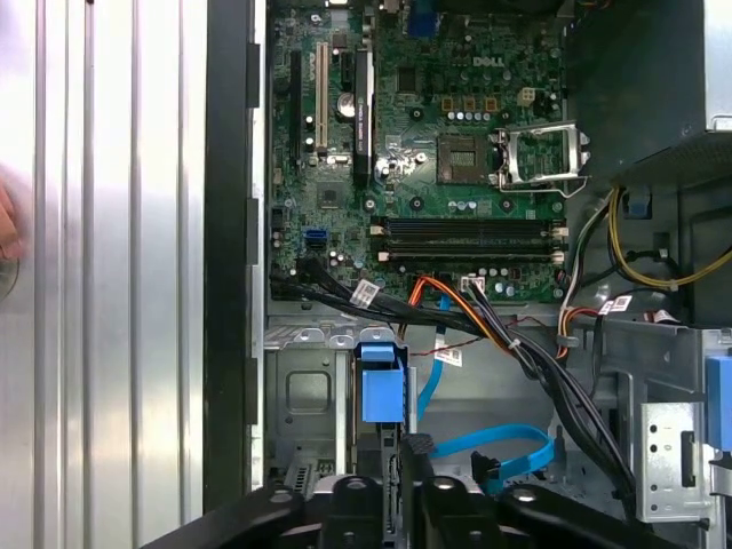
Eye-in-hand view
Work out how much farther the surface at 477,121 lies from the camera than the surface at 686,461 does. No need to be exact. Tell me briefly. Estimated 15 cm.
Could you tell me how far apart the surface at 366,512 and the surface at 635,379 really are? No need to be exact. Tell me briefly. About 25 cm apart.
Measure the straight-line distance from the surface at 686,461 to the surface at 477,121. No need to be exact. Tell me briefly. ~28 cm
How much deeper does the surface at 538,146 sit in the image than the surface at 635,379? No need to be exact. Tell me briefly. Just about 9 cm.
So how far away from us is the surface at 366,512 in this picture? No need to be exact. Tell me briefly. It's about 10 cm away.
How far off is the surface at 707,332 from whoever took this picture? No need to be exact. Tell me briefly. Around 23 cm.
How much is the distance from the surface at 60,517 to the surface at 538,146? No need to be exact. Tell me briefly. I'd say 51 cm.
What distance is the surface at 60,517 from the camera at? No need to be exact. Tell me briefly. I'd estimate 37 cm.
